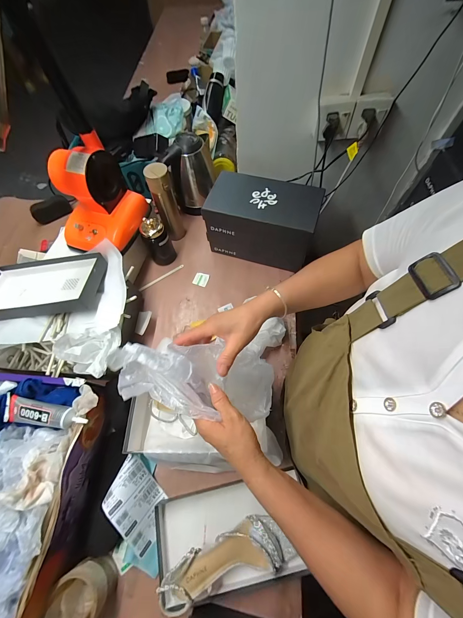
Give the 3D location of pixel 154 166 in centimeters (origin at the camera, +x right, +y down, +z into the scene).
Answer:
(-19.9, -37.3, 64.8)

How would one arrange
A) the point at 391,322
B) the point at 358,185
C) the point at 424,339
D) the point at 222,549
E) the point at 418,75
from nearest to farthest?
the point at 424,339 < the point at 391,322 < the point at 222,549 < the point at 418,75 < the point at 358,185

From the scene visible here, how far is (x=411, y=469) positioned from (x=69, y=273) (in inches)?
30.09

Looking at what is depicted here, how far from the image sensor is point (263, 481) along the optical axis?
30.2 cm

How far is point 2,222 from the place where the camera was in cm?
89.4

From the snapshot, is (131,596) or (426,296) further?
(131,596)

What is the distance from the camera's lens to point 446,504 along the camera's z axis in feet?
0.559

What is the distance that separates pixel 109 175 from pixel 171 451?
662 millimetres

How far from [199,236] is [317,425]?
0.702 metres

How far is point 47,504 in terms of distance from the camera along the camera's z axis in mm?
442

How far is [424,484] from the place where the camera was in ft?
0.606

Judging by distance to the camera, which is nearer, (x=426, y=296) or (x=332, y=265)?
(x=426, y=296)

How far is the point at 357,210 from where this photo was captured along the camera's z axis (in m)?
0.864

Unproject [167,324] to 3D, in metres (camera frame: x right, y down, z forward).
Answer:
(-0.184, 0.044, 0.722)

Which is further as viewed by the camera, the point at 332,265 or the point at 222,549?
the point at 222,549

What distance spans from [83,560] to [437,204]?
2.586ft

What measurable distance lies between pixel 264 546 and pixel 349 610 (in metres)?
0.260

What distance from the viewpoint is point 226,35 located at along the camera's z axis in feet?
2.633

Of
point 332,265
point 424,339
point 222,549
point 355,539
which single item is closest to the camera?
point 424,339

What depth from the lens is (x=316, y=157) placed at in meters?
0.737

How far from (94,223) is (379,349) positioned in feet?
2.312

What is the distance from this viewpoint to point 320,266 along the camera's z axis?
40.5 cm

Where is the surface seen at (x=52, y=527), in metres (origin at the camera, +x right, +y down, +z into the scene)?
(-0.301, 0.369, 0.419)
